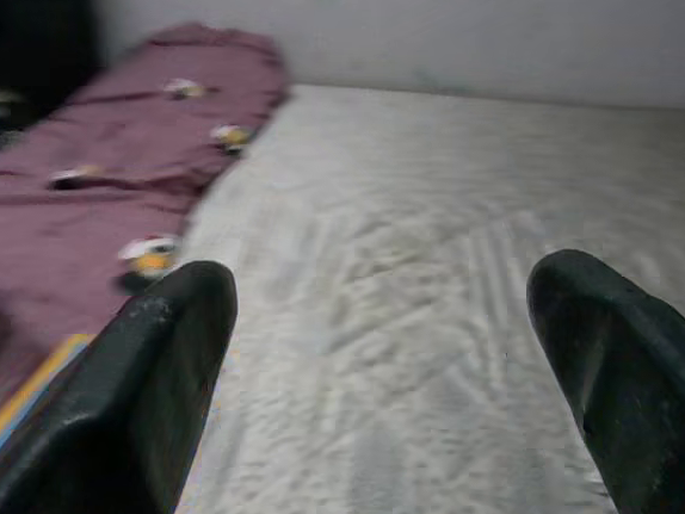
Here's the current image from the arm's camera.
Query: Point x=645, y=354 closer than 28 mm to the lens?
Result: nope
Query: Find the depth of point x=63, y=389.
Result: 61 mm
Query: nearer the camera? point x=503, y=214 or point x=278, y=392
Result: point x=278, y=392
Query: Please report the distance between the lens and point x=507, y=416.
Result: 502 mm
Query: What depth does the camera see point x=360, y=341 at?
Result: 590 mm
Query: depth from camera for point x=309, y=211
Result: 842 mm
